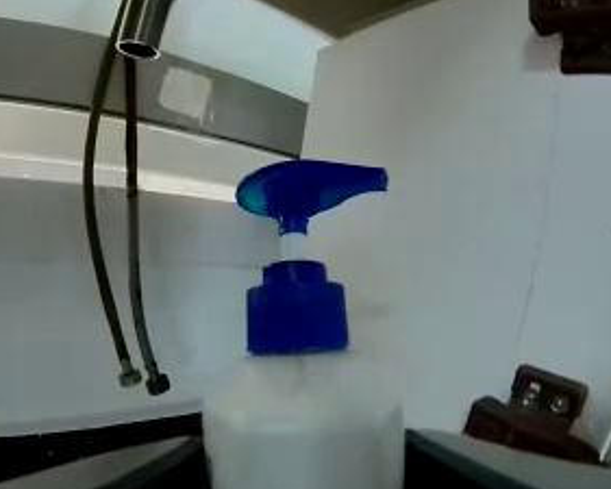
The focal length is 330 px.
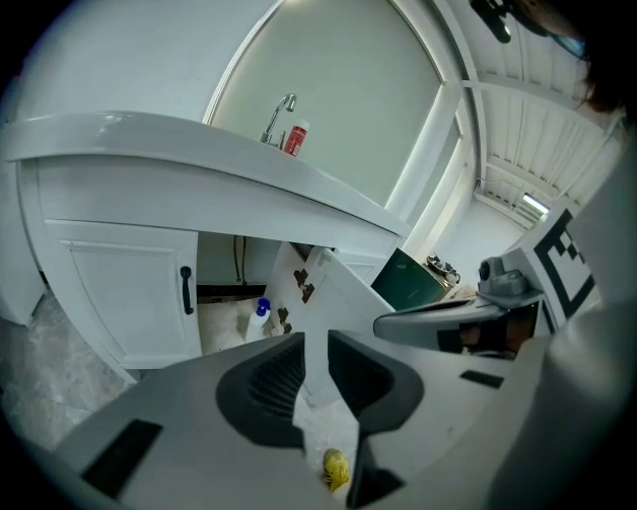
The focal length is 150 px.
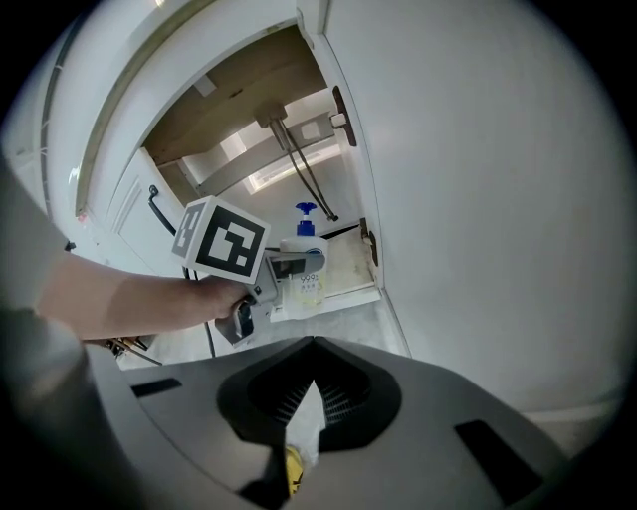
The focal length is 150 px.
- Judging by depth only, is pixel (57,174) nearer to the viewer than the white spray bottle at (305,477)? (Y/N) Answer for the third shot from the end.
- N
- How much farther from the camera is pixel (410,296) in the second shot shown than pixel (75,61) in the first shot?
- 50.2cm
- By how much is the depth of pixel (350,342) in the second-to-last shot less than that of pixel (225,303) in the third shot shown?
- 7.4cm
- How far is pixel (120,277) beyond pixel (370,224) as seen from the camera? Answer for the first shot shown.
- ~15.9cm
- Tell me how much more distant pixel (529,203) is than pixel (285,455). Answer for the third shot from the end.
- ~6.1cm
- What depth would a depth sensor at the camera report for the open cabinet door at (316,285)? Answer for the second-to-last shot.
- ~38.8cm
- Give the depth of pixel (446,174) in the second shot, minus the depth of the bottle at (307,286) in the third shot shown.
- 158.4cm
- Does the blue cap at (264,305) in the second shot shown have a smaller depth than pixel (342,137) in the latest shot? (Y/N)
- N
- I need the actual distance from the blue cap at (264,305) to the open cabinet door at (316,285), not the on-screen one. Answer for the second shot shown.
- ~18.8cm
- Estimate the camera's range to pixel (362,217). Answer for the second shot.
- ~35.2cm
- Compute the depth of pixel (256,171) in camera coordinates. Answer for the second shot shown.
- ~17.7cm
